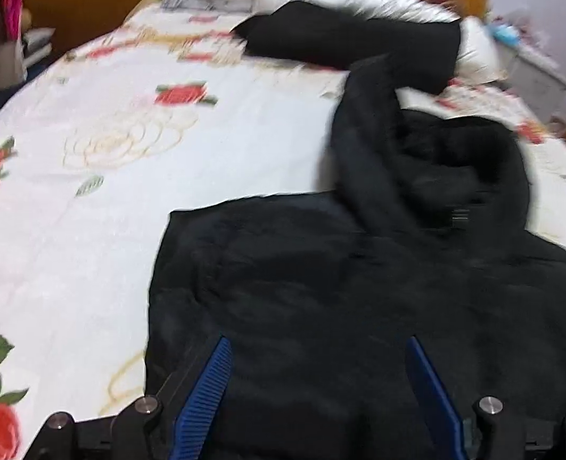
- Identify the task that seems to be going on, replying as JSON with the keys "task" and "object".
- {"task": "handling or folding a garment", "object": "black clothing"}
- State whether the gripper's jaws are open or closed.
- Open, with a gap between them.
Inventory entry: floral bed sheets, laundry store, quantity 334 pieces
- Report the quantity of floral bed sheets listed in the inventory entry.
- The entry lists 334 pieces.
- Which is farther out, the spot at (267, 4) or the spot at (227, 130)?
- the spot at (267, 4)
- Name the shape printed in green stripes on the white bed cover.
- It has flowers, not green stripes.
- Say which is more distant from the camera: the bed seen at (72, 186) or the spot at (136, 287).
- the bed seen at (72, 186)
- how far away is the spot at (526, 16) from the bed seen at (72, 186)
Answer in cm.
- 200 cm
